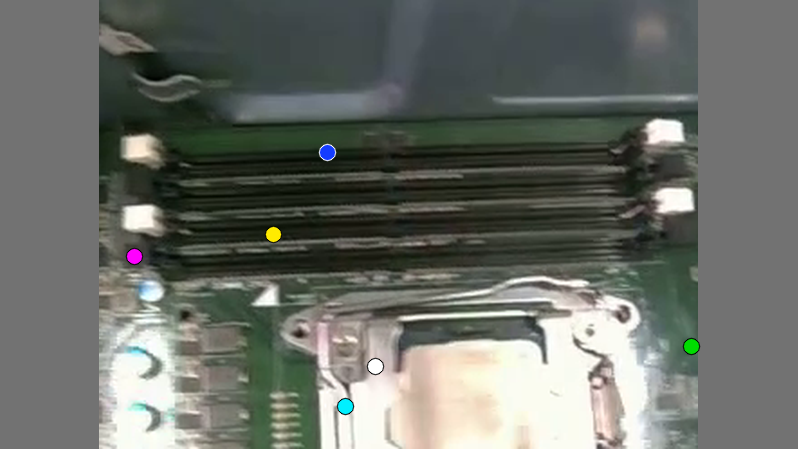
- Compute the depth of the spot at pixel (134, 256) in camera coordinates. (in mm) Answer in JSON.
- {"estimate_mm": 184}
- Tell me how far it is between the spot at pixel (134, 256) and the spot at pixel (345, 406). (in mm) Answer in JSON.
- {"estimate_mm": 69}
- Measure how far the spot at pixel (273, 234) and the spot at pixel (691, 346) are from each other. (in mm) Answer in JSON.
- {"estimate_mm": 127}
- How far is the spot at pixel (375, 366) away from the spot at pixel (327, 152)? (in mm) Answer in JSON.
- {"estimate_mm": 65}
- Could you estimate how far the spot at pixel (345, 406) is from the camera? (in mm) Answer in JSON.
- {"estimate_mm": 191}
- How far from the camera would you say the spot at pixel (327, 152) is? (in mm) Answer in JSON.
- {"estimate_mm": 215}
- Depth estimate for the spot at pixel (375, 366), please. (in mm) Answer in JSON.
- {"estimate_mm": 194}
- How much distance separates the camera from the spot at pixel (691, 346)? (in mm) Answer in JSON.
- {"estimate_mm": 210}
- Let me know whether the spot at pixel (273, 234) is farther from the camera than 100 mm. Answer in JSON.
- {"estimate": true}
